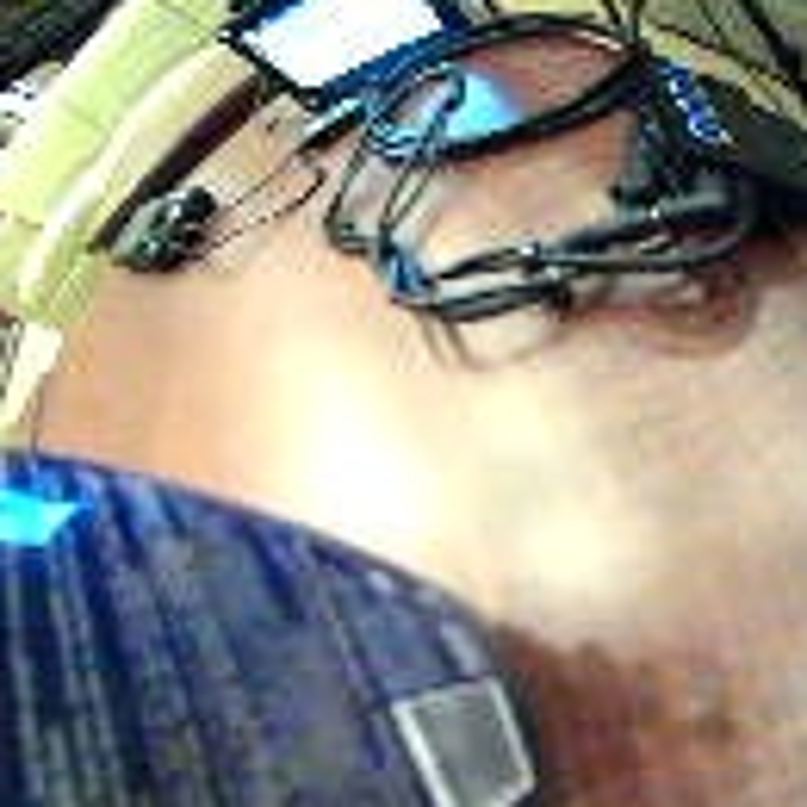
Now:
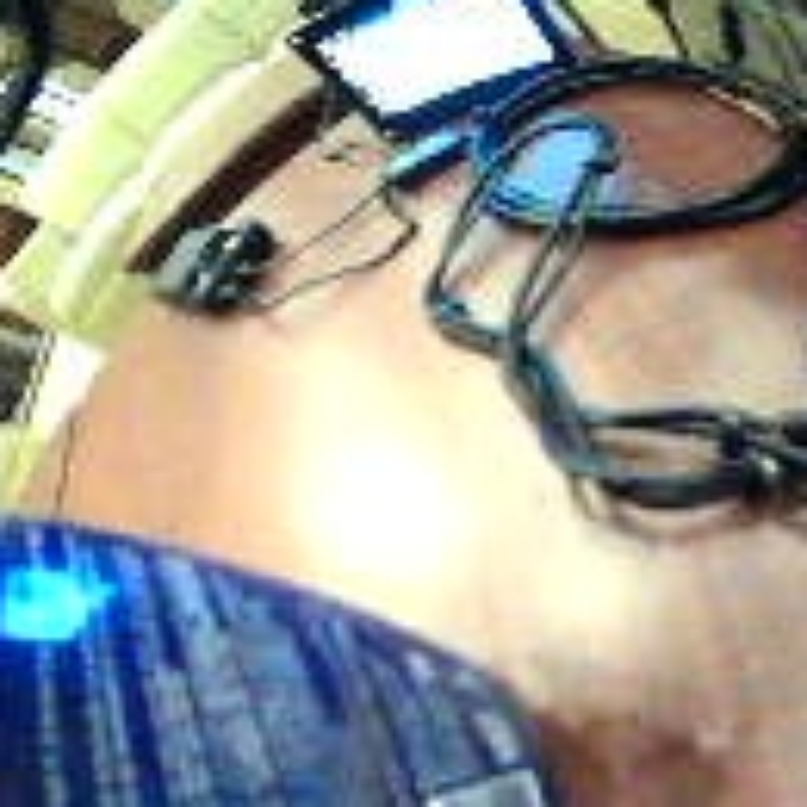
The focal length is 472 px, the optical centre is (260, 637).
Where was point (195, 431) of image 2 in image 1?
[149, 367]
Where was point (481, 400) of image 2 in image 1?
[365, 294]
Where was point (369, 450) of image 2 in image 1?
[283, 349]
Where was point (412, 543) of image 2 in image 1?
[316, 409]
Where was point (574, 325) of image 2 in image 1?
[436, 227]
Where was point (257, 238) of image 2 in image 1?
[199, 202]
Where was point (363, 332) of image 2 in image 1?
[284, 266]
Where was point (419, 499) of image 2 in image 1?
[320, 376]
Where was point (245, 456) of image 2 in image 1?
[188, 377]
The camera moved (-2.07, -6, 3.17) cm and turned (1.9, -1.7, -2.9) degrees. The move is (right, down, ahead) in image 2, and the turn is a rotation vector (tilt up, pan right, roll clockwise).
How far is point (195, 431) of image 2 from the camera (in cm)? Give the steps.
In image 1: (149, 367)
Lens distortion: too large to triangulate
Estimated depth: about 29.8 cm
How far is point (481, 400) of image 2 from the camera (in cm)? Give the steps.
In image 1: (365, 294)
Lens distortion: too large to triangulate
Estimated depth: about 15.2 cm
